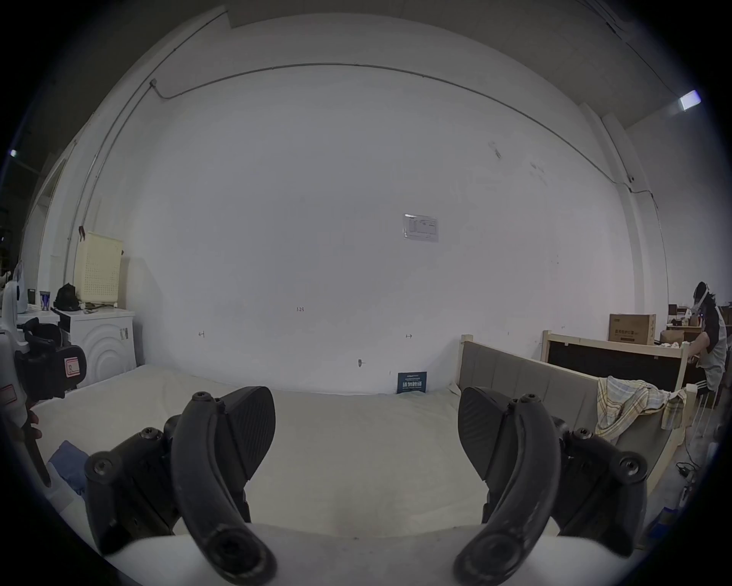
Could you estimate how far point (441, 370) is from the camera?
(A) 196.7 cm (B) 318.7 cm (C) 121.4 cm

(C) 121.4 cm

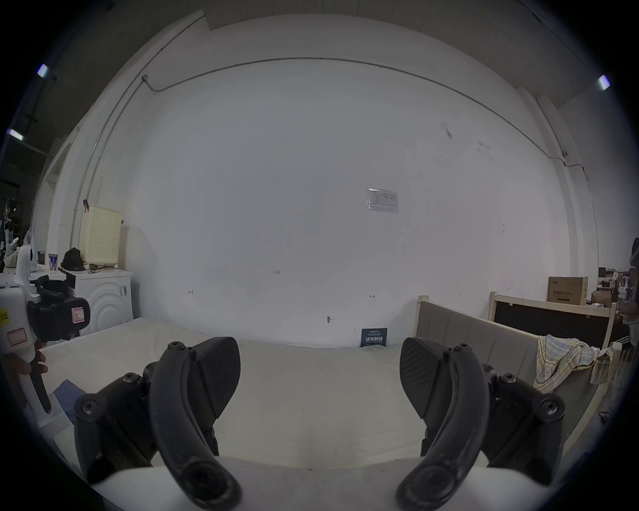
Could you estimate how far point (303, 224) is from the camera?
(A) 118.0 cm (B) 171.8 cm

(A) 118.0 cm

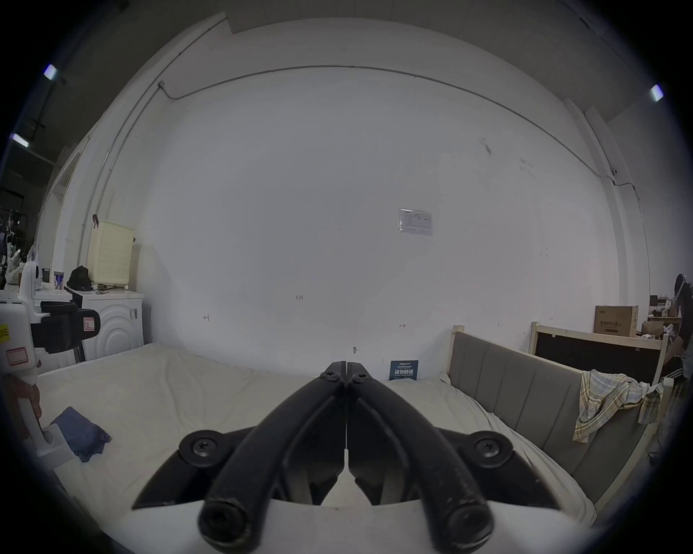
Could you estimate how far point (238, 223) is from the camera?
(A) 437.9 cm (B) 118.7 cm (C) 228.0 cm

(B) 118.7 cm

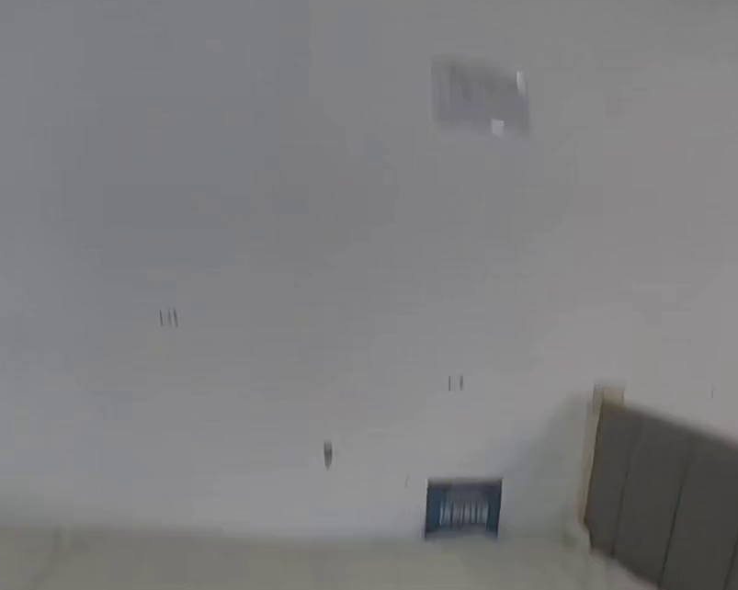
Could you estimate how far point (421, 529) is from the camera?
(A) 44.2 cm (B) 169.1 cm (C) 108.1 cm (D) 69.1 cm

(C) 108.1 cm

